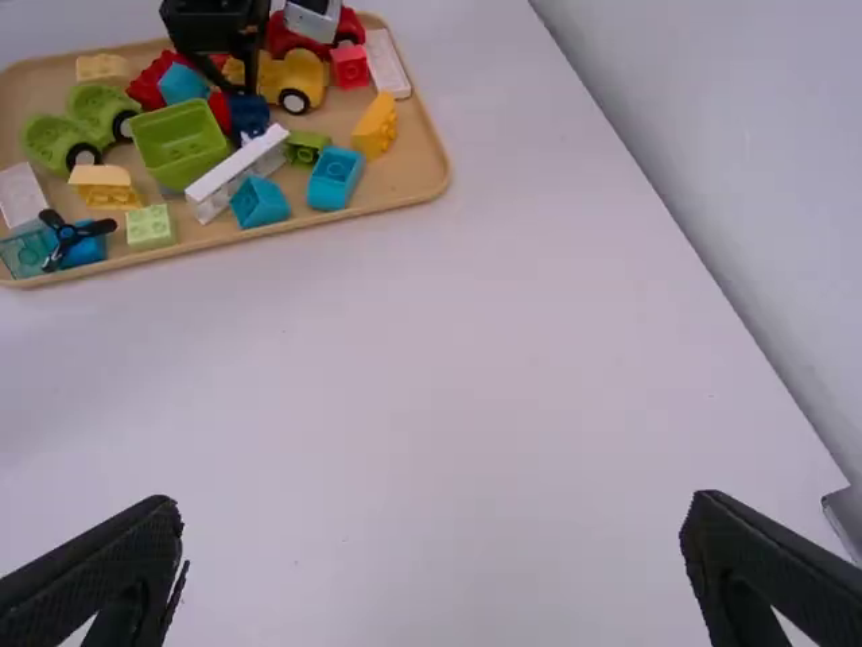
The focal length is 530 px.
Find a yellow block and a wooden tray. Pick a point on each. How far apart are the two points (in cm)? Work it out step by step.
Yellow block: pixel (375, 131), depth ≈ 45.1 cm
Wooden tray: pixel (411, 174), depth ≈ 47.1 cm
Gap across the image ≈ 4.3 cm
Depth gap = 47.1 - 45.1 = 2.0 cm
Straight-line distance = √(gap across the image² + depth gap²) = √(4.3² + 2.0²) = 4.7 cm
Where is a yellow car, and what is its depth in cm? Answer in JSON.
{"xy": [294, 81], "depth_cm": 48.6}
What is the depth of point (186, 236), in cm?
42.6
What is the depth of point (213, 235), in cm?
42.7
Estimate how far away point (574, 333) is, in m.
0.41
